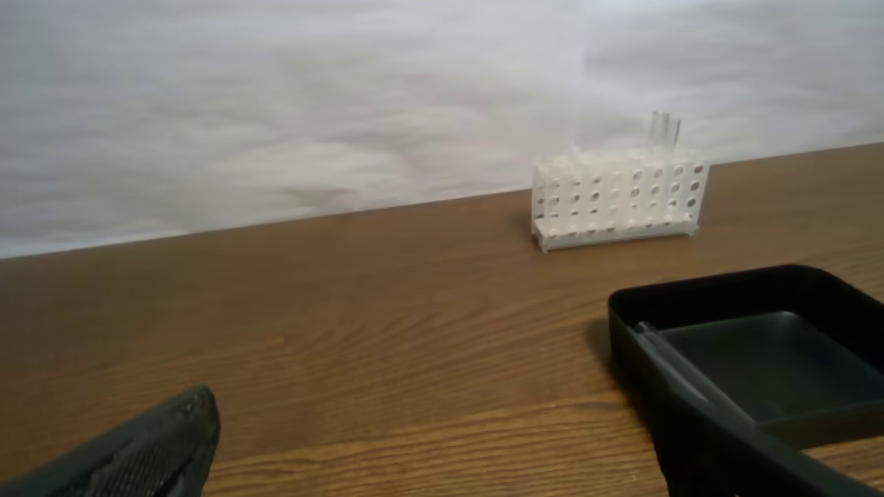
What's the distance between the gripper's fingertips and the tray at x=718, y=282?
(a) 6.6 cm
(b) 20.0 cm
(c) 11.5 cm
(d) 34.7 cm
d
What's the distance between the gripper's fingertips and the rack at x=618, y=200?
(a) 21.4 cm
(b) 88.6 cm
(c) 43.5 cm
c
